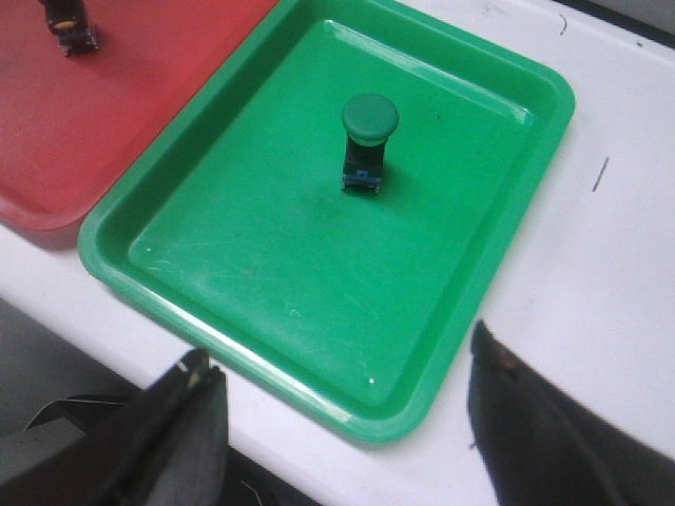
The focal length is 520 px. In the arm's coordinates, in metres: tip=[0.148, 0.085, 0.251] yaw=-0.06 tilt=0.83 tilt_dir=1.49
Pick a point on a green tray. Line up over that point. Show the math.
Green tray: pixel (335, 295)
Where the gripper would land: (339, 463)
Offset right in the picture ≈ -0.001 m
Offset up in the picture ≈ 0.109 m
Picture right, in the arm's axes = (cos(yaw), sin(yaw)) = (cos(-0.06), sin(-0.06)) = (0.998, -0.060)
Picture up, in the arm's axes = (-sin(yaw), cos(yaw)) = (0.060, 0.998)
Move = offset right × picture right + offset up × picture up = -0.001 × (0.998, -0.060) + 0.109 × (0.060, 0.998) = (0.006, 0.109) m
New position = tip + move = (0.148, 0.085) + (0.006, 0.109) = (0.154, 0.194) m
Distance to move = √(0.006² + 0.109²) = 0.109 m
Lined up before moving (within 0.02 m)? 0.109 ≥ 0.02, so no
